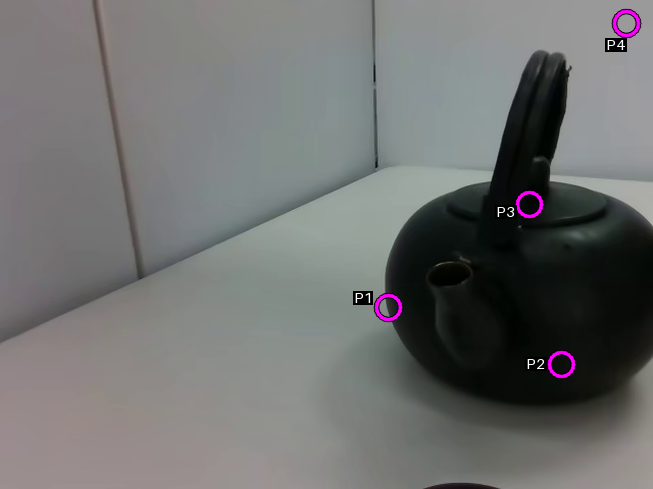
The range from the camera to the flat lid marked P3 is 28.1 cm.
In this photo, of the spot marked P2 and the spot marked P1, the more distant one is the spot marked P1.
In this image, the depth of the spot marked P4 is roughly 62.3 cm.
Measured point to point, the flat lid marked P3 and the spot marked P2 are 7.2 cm apart.
